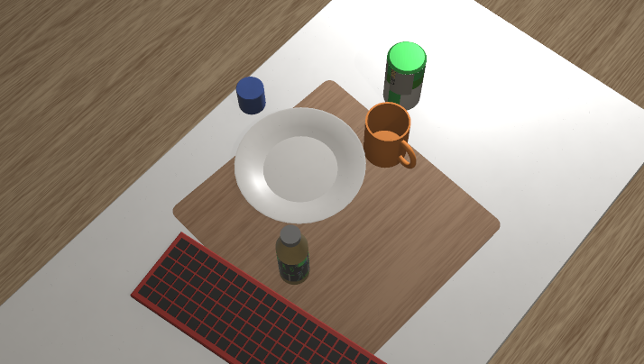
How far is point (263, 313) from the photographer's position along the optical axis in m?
1.27

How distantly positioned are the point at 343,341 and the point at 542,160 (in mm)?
471

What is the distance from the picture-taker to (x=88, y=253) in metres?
1.33

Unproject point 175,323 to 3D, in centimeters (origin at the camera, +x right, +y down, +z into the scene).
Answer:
(-22.6, 21.9, 126.6)

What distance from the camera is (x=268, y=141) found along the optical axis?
1.41m

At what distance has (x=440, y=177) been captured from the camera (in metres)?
1.39

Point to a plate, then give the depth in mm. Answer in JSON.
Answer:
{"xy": [299, 165], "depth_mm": 1398}

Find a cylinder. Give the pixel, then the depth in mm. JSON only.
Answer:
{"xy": [251, 95], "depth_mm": 1408}

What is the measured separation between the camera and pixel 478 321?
1.28m

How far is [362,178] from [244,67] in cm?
132.5

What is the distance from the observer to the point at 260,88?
141.4cm

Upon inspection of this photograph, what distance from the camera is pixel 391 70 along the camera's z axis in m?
1.36

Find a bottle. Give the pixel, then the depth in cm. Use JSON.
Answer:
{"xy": [292, 255], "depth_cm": 120.5}

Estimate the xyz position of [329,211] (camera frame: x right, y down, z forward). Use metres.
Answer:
(0.013, 0.048, 1.342)

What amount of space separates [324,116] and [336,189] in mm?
137

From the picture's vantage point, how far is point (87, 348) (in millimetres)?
1264

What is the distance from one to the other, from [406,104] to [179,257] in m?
0.47

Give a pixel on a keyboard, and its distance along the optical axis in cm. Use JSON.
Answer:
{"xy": [261, 330], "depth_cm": 125.7}
